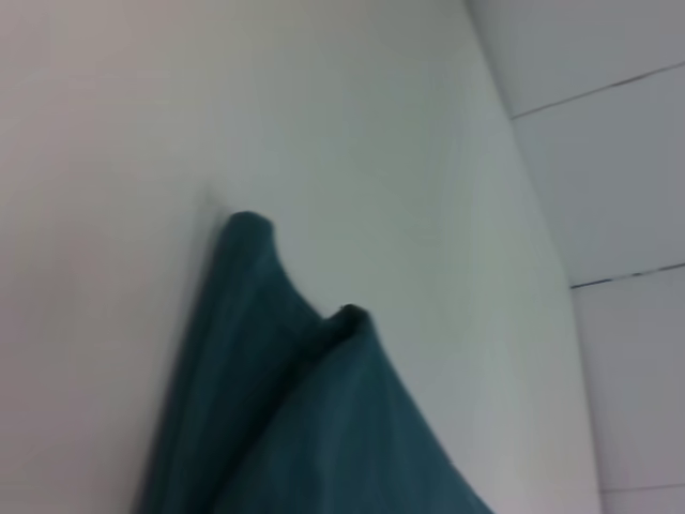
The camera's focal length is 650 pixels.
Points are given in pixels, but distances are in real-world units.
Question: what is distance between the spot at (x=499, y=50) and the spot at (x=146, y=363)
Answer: 820 mm

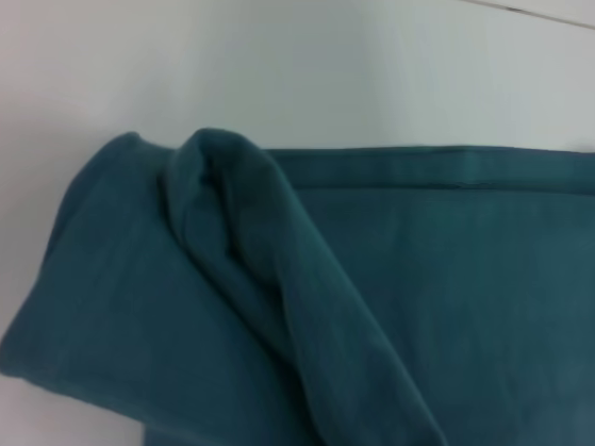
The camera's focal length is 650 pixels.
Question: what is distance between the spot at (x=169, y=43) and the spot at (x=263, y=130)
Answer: 64 mm

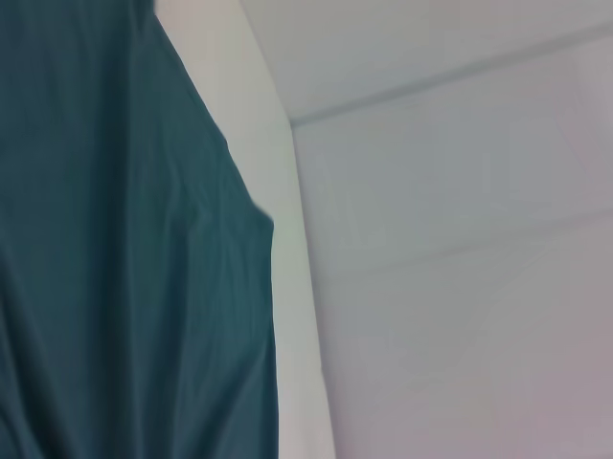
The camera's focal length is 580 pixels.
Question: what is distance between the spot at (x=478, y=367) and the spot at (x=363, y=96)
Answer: 597 mm

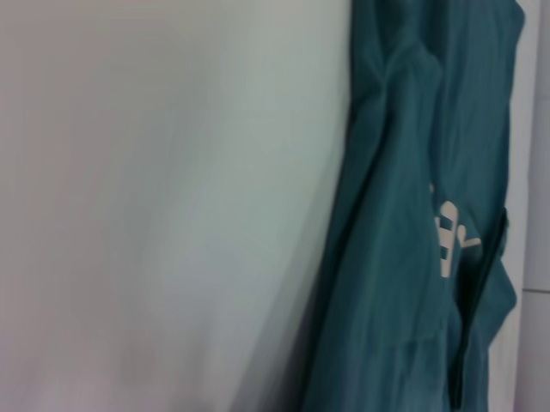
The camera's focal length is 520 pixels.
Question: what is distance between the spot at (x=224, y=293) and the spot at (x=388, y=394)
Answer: 190 mm

